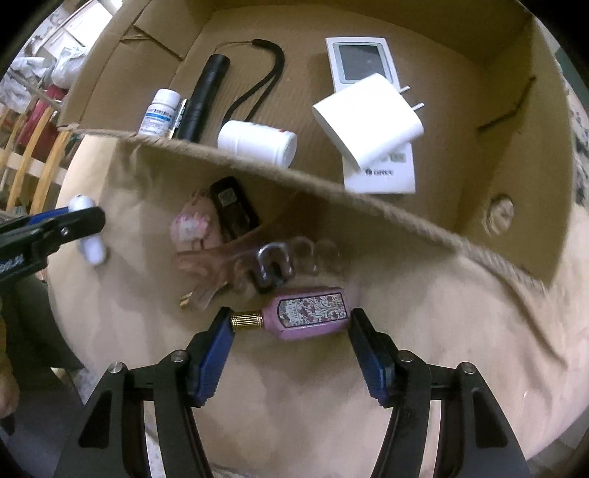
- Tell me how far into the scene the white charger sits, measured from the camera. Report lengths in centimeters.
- about 8.9 cm
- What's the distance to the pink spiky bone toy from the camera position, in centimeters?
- I can't find the pink spiky bone toy in this picture.
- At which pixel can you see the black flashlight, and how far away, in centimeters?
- (x=206, y=96), 13.5 cm
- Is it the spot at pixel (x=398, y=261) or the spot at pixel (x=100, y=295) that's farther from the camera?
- the spot at pixel (x=100, y=295)
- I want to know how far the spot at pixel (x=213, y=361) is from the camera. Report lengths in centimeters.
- about 7.9 cm
